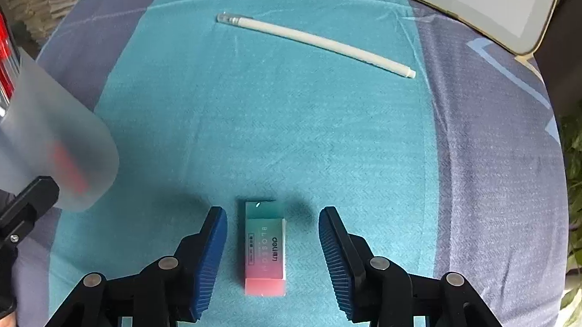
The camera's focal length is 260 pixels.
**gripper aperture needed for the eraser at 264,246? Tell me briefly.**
0.019 metres wide.

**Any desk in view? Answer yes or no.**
yes

